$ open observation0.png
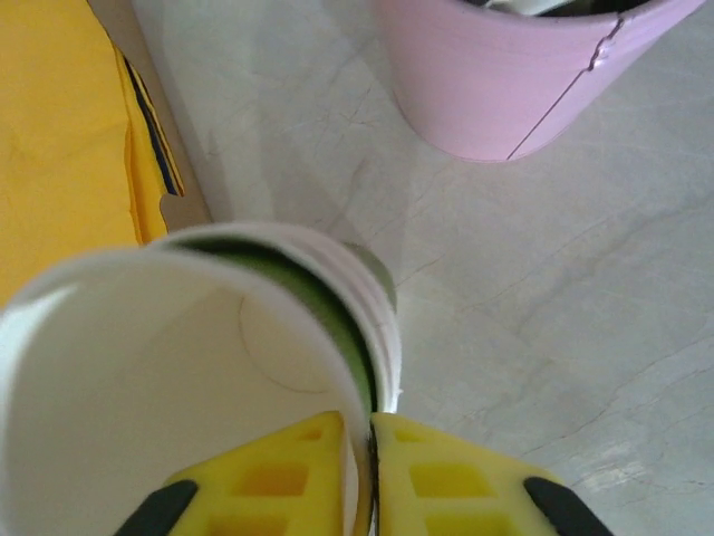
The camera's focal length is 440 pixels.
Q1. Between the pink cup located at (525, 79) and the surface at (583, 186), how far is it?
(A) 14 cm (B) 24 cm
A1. A

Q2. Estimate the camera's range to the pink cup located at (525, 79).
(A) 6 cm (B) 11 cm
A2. B

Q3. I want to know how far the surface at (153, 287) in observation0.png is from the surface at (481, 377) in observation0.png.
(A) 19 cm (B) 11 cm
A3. A

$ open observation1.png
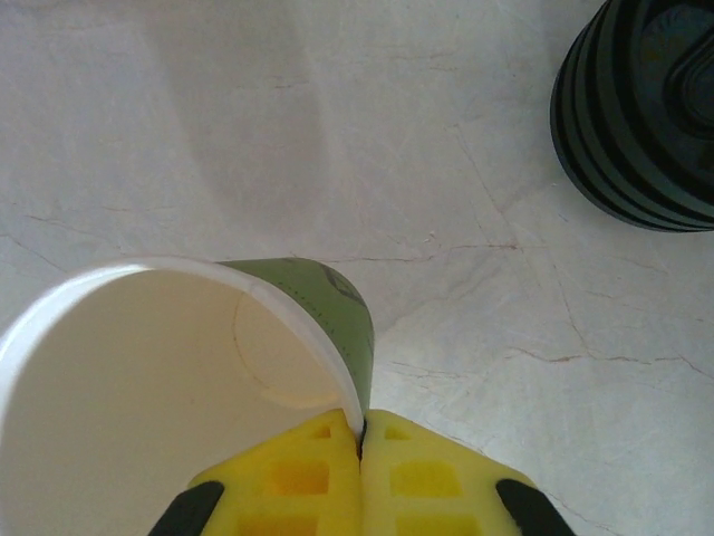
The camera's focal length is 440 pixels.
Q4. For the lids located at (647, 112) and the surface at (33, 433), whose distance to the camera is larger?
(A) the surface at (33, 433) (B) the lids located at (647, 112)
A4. B

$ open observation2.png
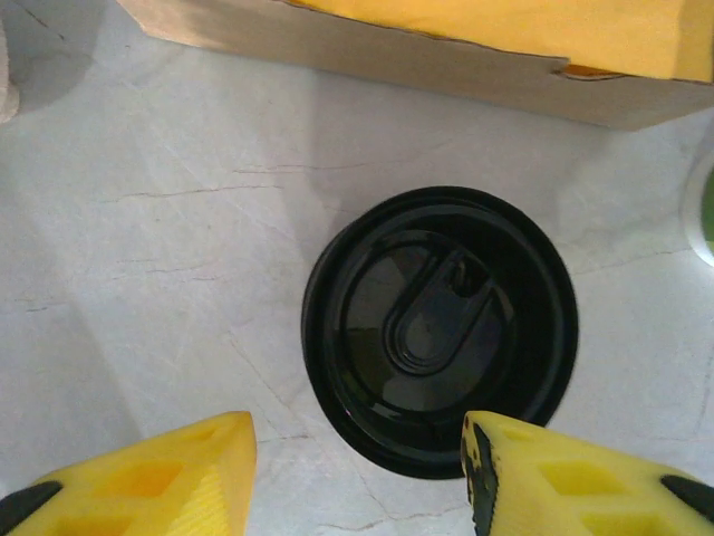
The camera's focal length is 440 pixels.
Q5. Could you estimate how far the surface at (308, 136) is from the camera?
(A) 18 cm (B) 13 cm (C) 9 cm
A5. A

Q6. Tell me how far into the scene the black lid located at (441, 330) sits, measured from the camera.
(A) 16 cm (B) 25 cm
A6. A

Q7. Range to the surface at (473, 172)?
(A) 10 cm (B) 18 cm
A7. B

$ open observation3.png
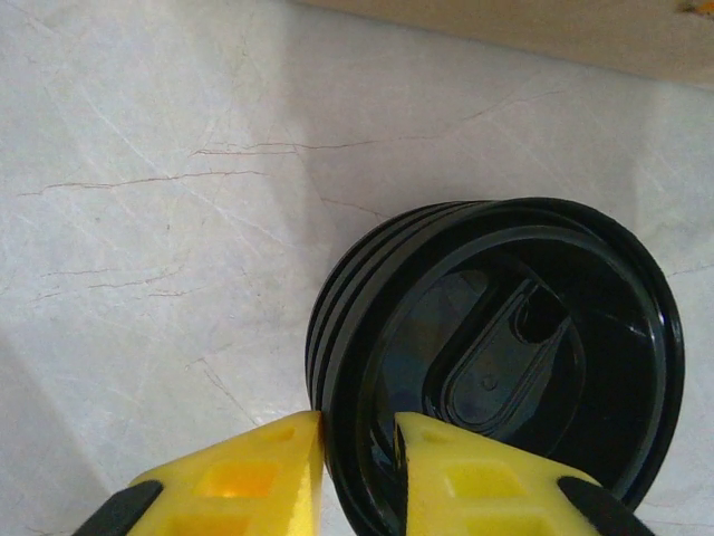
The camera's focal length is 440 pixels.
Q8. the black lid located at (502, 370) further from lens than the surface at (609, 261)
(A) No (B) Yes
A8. B

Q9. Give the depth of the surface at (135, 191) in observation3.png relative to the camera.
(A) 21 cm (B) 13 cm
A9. B

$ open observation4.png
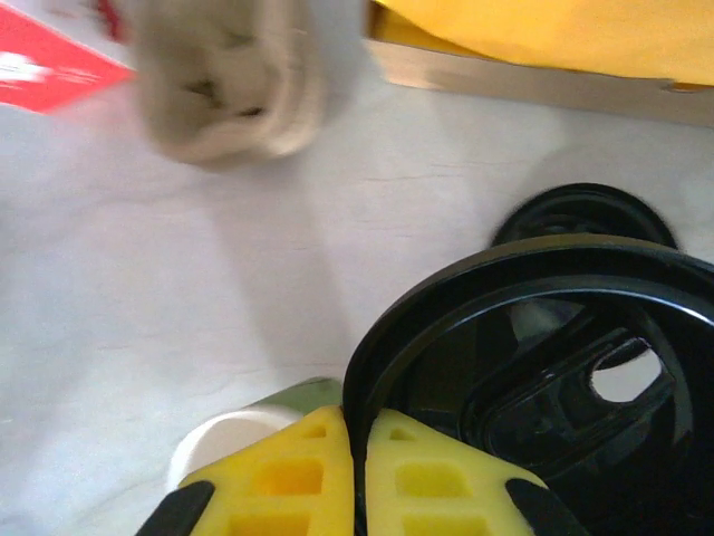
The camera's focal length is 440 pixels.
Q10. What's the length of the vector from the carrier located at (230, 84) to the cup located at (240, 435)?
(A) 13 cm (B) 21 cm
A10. B

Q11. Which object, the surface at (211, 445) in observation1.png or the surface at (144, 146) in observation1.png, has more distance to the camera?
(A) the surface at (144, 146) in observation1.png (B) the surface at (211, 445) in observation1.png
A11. A

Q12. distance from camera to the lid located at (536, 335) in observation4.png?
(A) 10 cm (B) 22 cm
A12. A

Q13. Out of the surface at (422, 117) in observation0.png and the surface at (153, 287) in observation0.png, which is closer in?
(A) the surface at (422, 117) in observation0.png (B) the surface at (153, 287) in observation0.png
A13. B

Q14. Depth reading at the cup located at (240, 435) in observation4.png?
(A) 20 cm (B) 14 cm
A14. A

